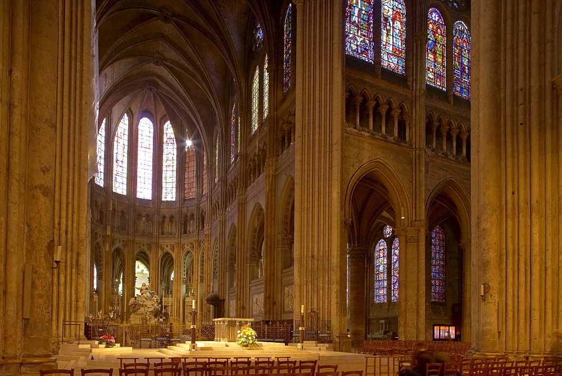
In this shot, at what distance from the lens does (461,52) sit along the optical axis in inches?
1382

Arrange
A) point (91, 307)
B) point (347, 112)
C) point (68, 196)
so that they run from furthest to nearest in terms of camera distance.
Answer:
point (91, 307) → point (347, 112) → point (68, 196)

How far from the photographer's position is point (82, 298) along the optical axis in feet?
65.6

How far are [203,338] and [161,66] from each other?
24.1 m

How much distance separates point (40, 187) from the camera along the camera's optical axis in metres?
12.4

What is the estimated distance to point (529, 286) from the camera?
15.1 meters

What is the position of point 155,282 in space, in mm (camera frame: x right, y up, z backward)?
(-10371, -7808, -52031)

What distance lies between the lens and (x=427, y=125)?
1273 inches

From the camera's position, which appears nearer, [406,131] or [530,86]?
[530,86]

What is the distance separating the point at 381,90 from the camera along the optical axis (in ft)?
102

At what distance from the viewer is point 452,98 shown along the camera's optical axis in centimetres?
3334

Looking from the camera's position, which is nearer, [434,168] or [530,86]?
[530,86]

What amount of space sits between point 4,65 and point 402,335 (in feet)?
74.1

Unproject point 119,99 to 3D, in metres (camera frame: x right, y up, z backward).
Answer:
(-12.48, 6.80, -48.47)

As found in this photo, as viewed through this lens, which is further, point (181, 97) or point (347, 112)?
point (181, 97)

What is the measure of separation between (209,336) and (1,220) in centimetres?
1983

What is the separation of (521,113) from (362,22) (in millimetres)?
17271

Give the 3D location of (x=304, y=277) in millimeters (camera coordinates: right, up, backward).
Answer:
(1036, -3981, -27859)

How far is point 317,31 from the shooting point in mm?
29188

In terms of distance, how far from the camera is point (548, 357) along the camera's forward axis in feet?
47.9

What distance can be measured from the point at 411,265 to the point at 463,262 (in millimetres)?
5790

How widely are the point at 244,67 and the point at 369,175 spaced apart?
13.2 meters

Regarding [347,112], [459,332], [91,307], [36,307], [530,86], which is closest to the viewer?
[36,307]
